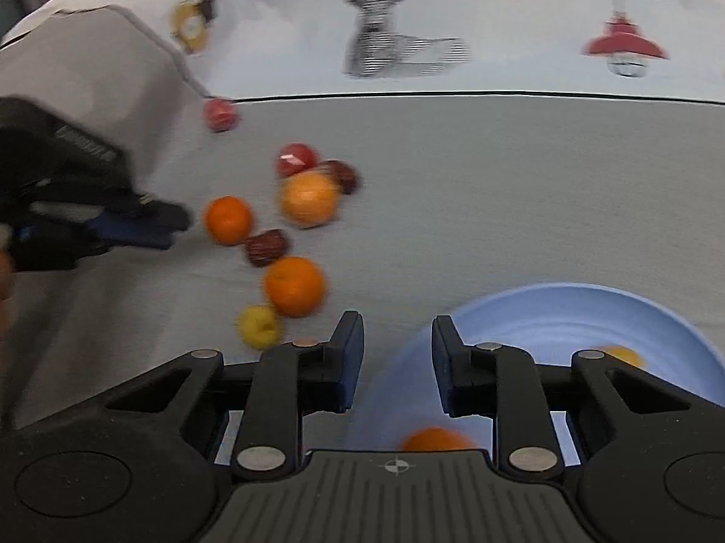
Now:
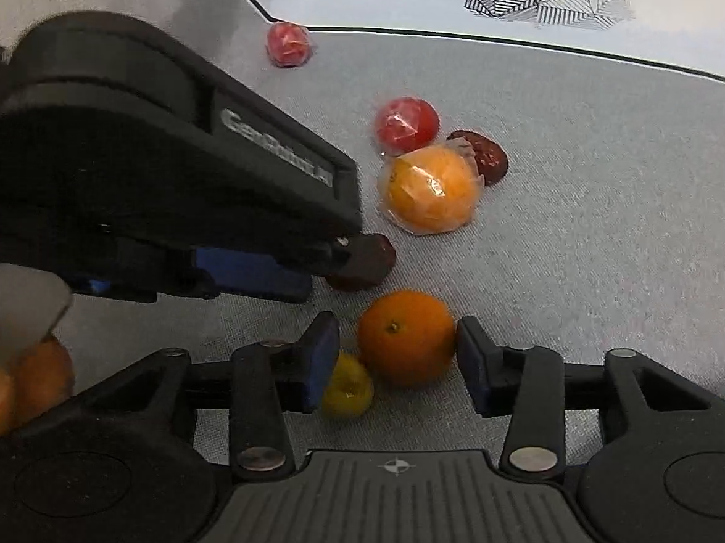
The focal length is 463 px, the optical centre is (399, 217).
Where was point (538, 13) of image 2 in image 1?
[398, 69]
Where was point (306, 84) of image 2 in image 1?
[234, 142]
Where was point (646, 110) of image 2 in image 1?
[469, 127]
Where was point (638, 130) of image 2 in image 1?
[460, 142]
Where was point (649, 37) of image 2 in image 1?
[481, 72]
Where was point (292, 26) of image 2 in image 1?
[221, 101]
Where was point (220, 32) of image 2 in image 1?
[170, 111]
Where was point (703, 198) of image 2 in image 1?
[505, 180]
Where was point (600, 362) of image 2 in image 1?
[421, 291]
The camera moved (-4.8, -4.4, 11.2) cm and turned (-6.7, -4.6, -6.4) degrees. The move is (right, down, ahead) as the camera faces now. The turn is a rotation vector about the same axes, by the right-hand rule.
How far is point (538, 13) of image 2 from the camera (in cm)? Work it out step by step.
Same point in image 1: (398, 69)
Lens distortion: too large to triangulate
Estimated depth: about 29.7 cm
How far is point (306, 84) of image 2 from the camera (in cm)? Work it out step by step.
Same point in image 1: (234, 142)
Lens distortion: too large to triangulate
Estimated depth: about 29.8 cm
